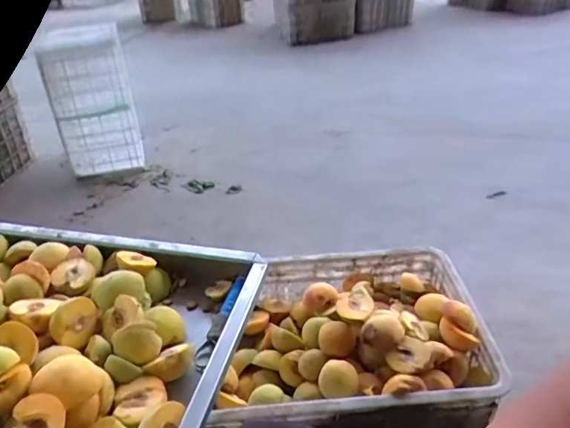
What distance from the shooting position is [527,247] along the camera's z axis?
1.267 m

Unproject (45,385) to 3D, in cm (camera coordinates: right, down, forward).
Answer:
(-24.1, 17.2, 48.8)

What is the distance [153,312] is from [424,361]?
39.4 centimetres

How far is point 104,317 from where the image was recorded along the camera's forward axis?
2.023 feet

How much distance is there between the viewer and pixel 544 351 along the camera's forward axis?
1.035 meters

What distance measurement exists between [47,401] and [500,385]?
57.1 cm

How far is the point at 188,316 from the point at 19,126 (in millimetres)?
1344

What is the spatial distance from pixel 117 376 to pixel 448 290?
57.4cm

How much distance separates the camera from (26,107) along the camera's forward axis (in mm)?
1650

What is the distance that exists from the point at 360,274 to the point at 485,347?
0.801ft

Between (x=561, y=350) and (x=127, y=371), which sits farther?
(x=561, y=350)

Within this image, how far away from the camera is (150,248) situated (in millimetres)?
720

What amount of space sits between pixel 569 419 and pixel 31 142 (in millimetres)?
1812

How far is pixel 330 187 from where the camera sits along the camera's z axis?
159.2 centimetres

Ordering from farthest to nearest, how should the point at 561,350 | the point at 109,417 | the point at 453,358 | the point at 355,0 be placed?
the point at 355,0
the point at 561,350
the point at 453,358
the point at 109,417

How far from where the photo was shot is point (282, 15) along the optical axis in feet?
8.262

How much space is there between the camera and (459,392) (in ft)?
2.255

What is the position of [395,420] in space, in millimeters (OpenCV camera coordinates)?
(165, 310, 736)

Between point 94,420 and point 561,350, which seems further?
point 561,350

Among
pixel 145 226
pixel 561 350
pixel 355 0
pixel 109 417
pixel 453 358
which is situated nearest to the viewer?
pixel 109 417

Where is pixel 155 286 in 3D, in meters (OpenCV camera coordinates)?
(-0.184, 0.103, 0.690)

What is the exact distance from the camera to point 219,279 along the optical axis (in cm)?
70.8

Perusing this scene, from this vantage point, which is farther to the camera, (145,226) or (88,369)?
(145,226)
